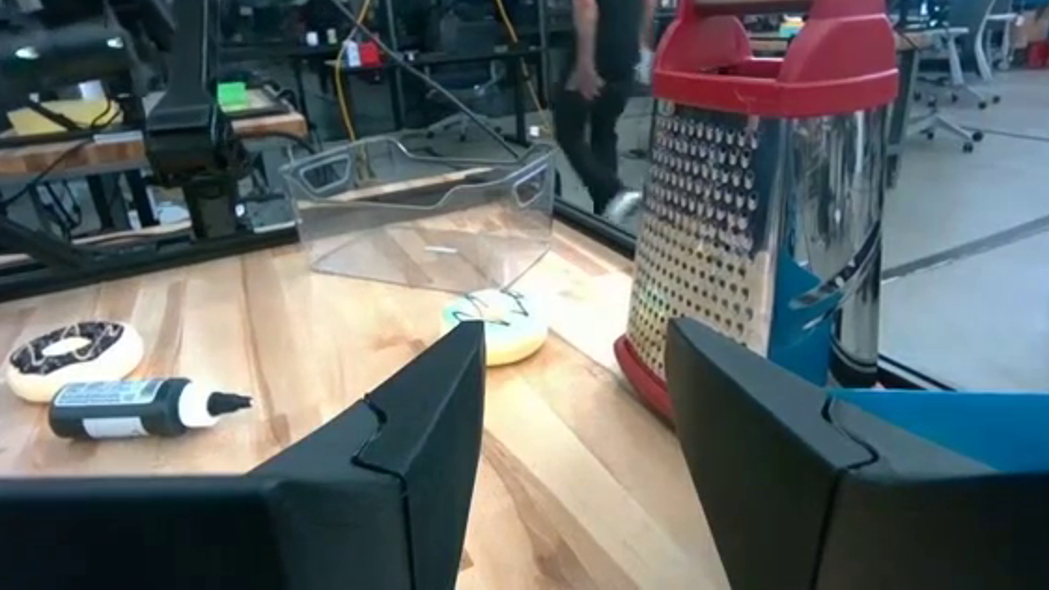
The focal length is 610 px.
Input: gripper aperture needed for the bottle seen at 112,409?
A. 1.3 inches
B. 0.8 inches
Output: A
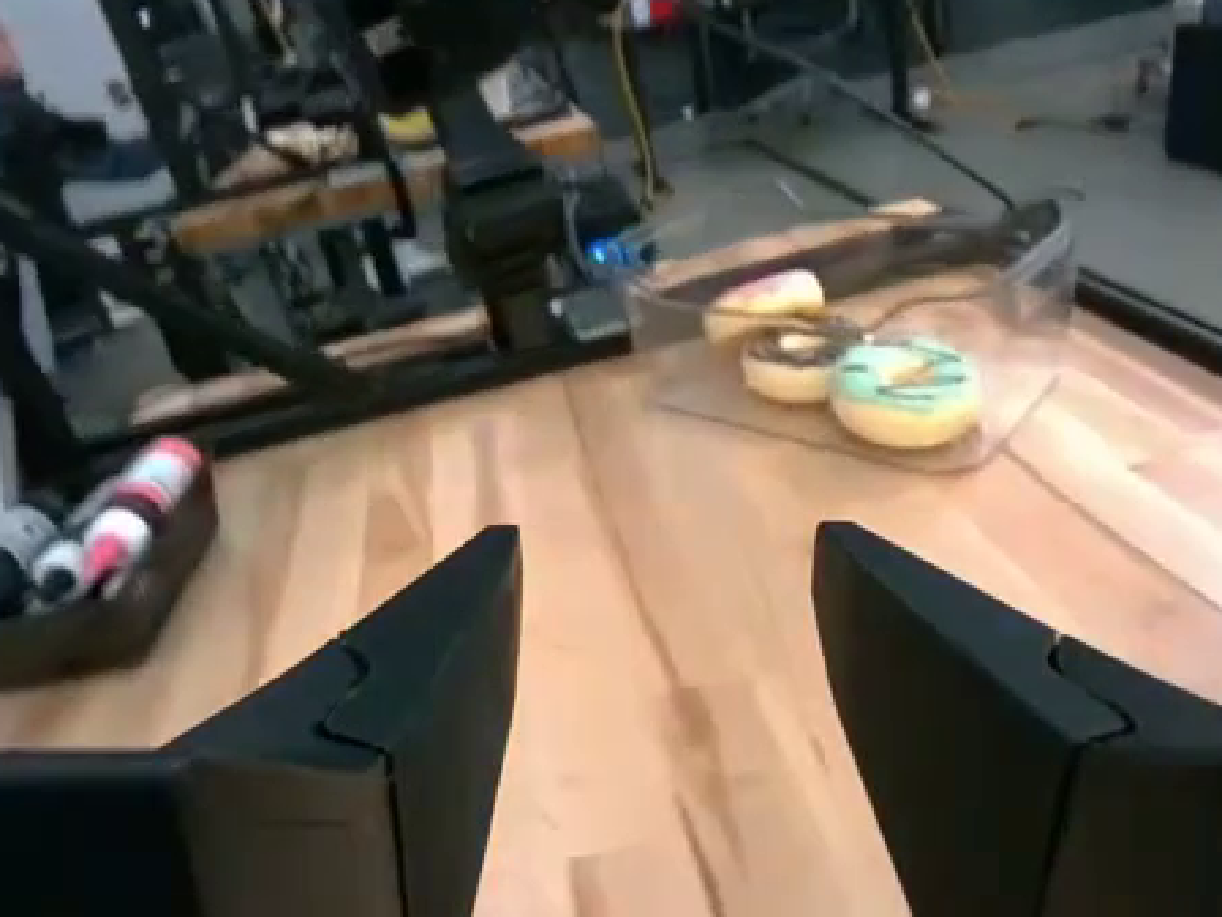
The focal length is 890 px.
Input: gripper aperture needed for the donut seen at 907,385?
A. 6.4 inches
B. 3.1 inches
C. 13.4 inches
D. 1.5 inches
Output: B
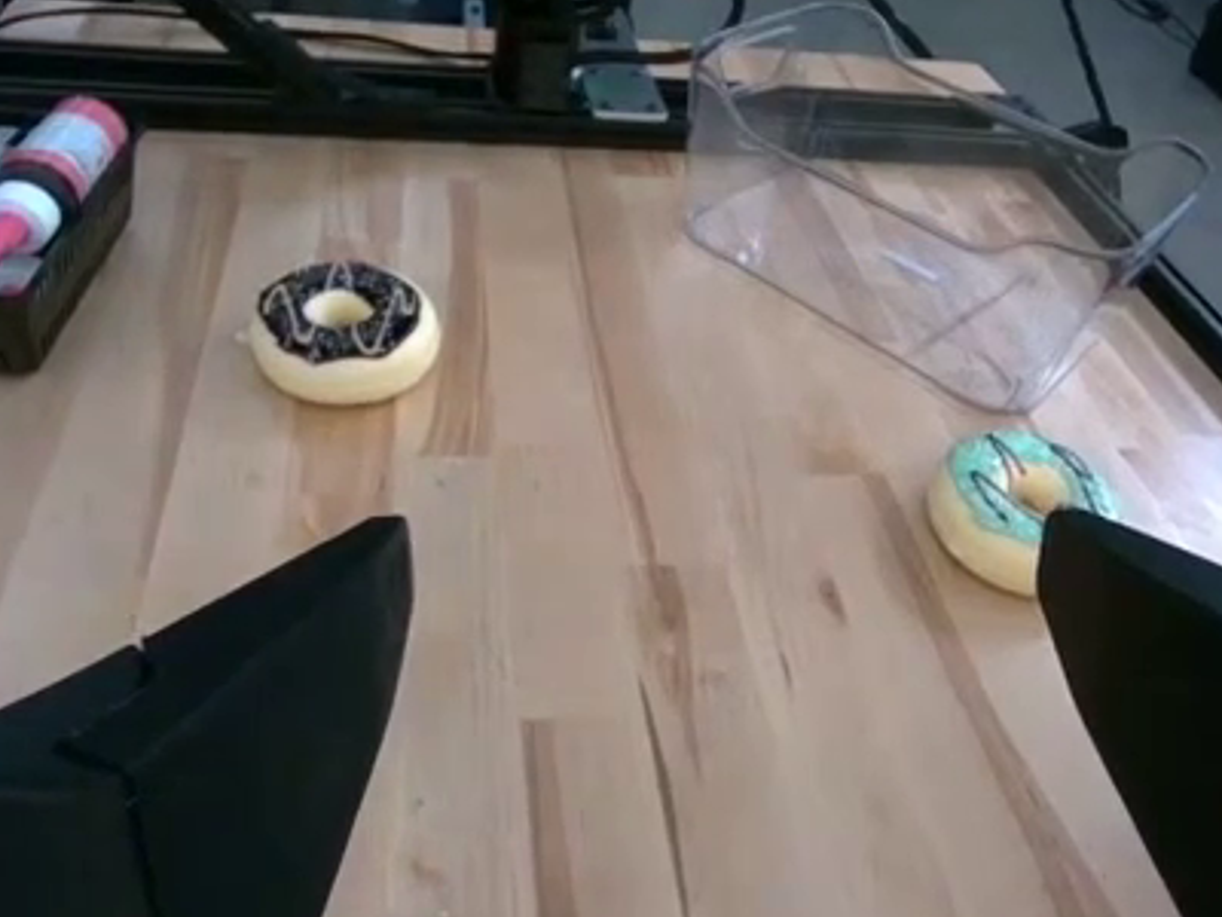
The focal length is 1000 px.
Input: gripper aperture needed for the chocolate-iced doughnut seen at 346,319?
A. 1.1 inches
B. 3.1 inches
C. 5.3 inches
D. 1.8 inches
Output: B
